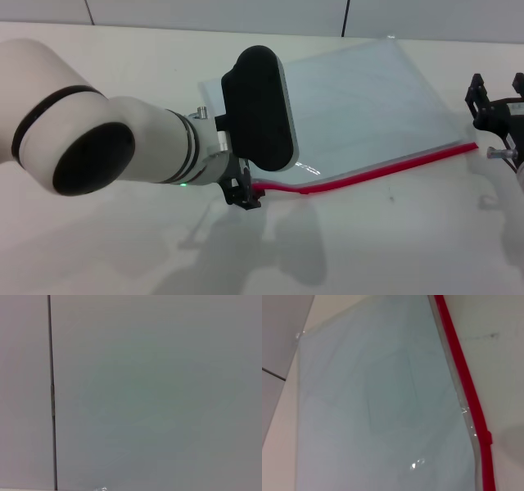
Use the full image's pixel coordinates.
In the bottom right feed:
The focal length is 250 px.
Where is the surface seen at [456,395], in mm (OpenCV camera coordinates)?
(62, 1, 236)

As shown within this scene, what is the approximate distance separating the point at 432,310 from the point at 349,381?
0.430 feet

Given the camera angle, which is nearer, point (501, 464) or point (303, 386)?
point (501, 464)

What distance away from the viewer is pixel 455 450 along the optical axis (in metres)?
0.216

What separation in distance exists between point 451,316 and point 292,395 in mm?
243

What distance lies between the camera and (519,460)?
0.191 metres

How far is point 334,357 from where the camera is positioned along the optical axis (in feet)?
1.139

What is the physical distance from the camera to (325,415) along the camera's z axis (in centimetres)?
31.7

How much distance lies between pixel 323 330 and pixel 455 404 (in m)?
0.245

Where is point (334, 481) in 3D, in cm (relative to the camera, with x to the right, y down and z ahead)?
(-6.0, 9.4, 27.1)

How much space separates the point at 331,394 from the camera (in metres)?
0.325

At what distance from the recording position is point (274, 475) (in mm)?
322

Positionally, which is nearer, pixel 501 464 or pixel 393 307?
pixel 501 464

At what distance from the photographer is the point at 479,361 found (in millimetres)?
236

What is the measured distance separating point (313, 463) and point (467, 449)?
0.181m

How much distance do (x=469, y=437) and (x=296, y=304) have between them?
334 millimetres

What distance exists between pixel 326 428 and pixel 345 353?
0.103m

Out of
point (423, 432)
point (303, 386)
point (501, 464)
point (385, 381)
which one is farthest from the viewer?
point (303, 386)

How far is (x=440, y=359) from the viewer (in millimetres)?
260

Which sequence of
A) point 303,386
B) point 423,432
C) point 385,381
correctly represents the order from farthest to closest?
point 303,386 → point 385,381 → point 423,432

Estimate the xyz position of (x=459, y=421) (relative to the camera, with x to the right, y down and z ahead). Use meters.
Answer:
(0.062, 0.025, 0.225)

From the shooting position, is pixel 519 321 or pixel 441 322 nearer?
pixel 519 321

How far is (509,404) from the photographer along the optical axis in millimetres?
209
